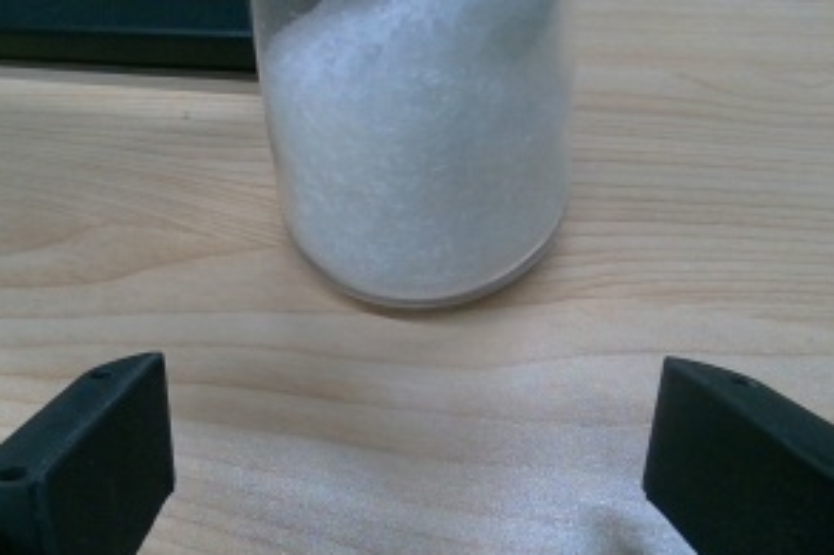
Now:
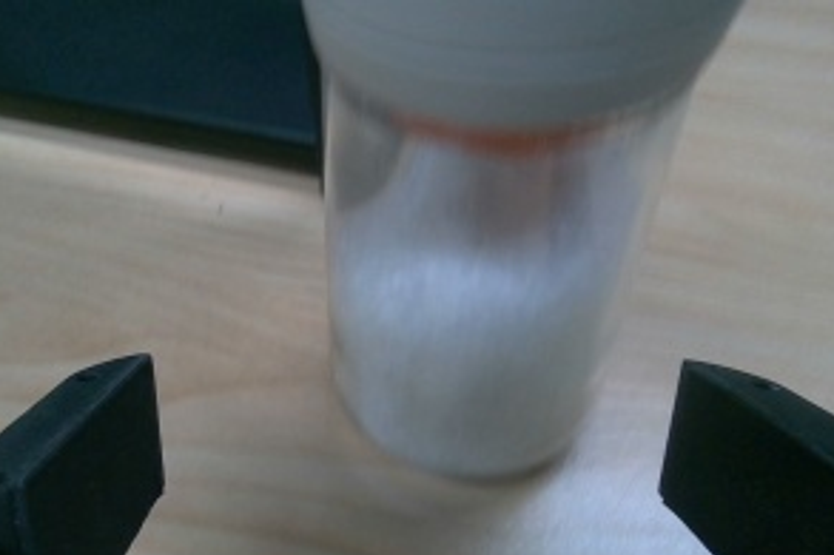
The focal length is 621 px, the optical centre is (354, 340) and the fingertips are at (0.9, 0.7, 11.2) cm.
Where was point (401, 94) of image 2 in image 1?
out of view
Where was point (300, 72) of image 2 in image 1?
out of view
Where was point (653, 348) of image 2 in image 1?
[626, 191]
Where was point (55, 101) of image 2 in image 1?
[28, 36]
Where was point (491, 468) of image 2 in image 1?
[454, 292]
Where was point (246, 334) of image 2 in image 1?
[205, 214]
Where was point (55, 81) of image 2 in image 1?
[28, 18]
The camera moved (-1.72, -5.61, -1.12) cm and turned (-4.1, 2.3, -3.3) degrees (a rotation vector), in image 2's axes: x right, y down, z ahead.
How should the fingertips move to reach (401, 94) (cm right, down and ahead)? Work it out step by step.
Match in image 1: out of view, so can't triangulate
Depth by eye ≈ 10.3 cm
Right of the camera = (x - centre x) · depth / focal length = (401 - 354) · 10.3 / 621 = 0.8 cm
Down from the camera = (y - centre y) · depth / focal length = (94 - 340) · 10.3 / 621 = -4.1 cm
Offset = (right, down, depth) - fingertips = (0.8, -4.1, 10.3) - (0.9, 0.7, 11.2) = (-0.1, -4.8, -0.9) cm
Would closing now pinch that exact spot? no
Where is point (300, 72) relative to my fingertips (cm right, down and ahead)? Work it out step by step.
Match in image 1: out of view, so can't triangulate
Depth by eye ≈ 26.4 cm
Right of the camera = (x - centre x) · depth / focal length = (300 - 354) · 26.4 / 621 = -2.3 cm
Down from the camera = (y - centre y) · depth / focal length = (72 - 340) · 26.4 / 621 = -11.4 cm
Offset = (right, down, depth) - fingertips = (-2.3, -11.4, 26.4) - (0.9, 0.7, 11.2) = (-3.2, -12.1, 15.2) cm
Would closing now pinch that exact spot? no
